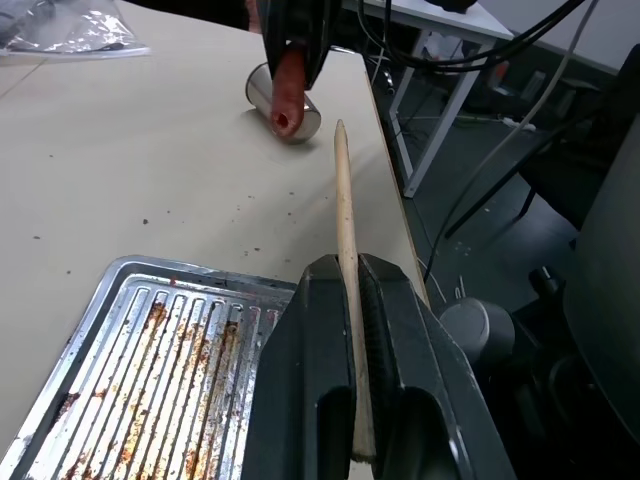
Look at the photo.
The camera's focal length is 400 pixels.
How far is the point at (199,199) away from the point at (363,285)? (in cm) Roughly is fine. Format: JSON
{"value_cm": 27}
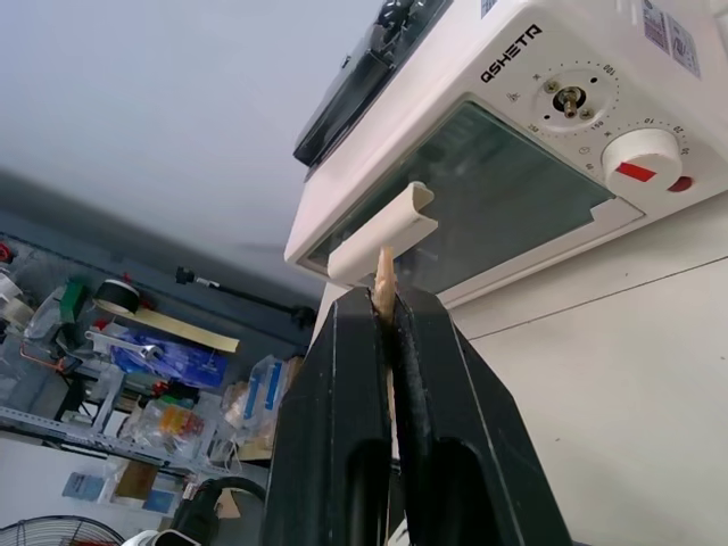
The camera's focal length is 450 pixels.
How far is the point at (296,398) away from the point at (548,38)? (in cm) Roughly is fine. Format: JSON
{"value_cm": 21}
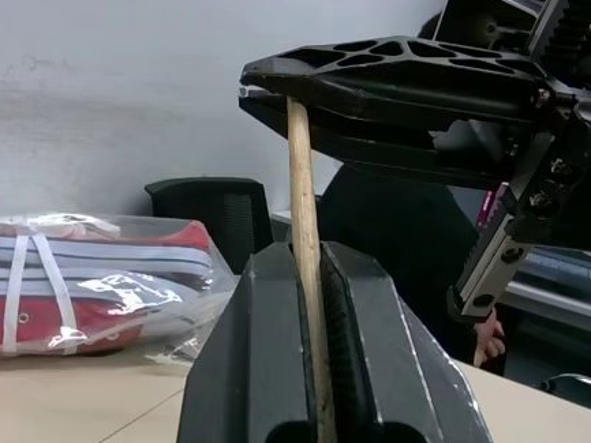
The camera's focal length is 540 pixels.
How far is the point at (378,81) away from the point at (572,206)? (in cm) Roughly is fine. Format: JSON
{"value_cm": 6}
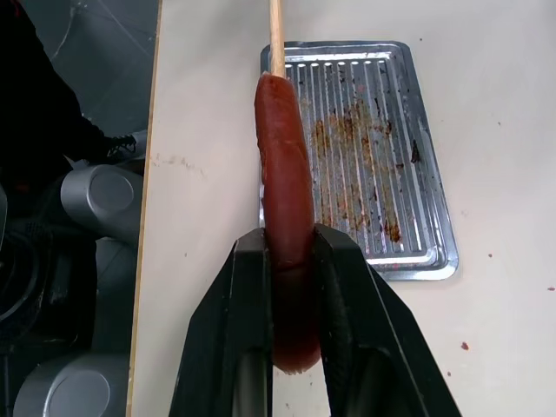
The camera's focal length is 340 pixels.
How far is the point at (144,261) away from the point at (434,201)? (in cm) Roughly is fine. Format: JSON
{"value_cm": 22}
